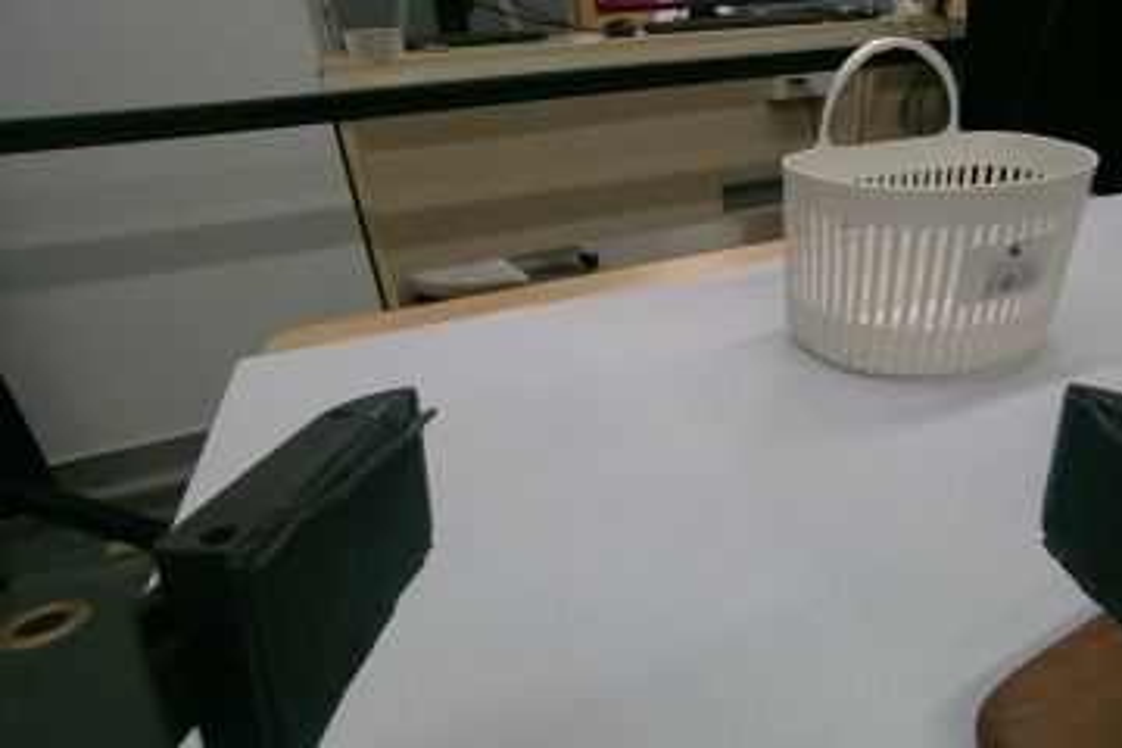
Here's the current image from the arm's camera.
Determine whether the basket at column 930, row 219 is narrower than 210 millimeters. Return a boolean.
true
